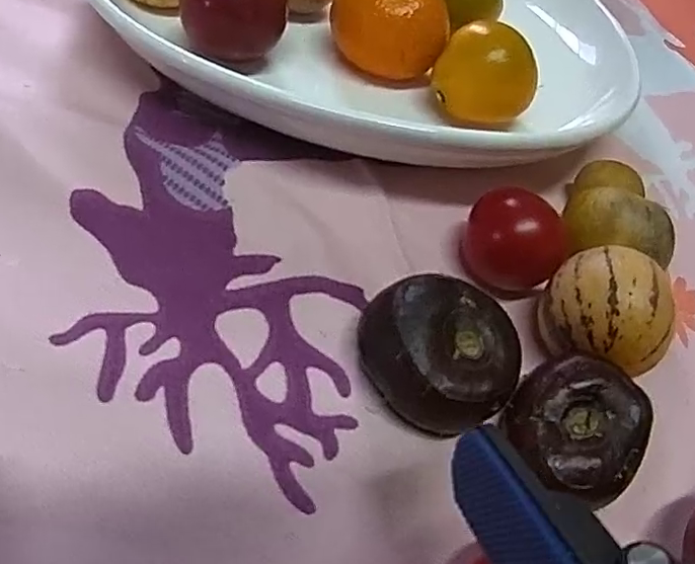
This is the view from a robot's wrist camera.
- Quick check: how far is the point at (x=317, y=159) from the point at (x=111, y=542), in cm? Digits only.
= 13.2
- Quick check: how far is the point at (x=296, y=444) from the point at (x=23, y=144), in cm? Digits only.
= 12.8
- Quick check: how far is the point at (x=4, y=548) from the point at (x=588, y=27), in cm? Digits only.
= 32.3
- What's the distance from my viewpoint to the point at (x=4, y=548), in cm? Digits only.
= 11.3
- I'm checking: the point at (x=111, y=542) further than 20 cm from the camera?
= No
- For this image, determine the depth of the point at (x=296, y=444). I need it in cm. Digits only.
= 14.7
